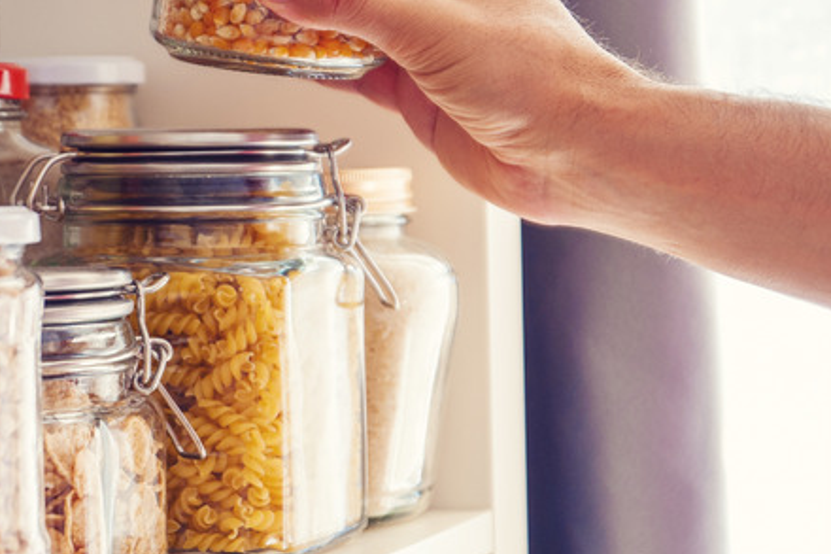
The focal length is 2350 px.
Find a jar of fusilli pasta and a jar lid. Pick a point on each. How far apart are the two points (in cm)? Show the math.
Jar of fusilli pasta: pixel (240, 324), depth: about 87.9 cm
Jar lid: pixel (195, 171), depth: about 90.5 cm
Offset in the image plane: about 6.0 cm
Depth offset = 90.5 - 87.9 = 2.6 cm
Straight-line distance = sqrt(offset in the image plane^2 + depth offset^2) = sqrt(6.0^2 + 2.6^2) = 6.5 cm
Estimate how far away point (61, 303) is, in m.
0.826
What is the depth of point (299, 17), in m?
0.880
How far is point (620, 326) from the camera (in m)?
1.170
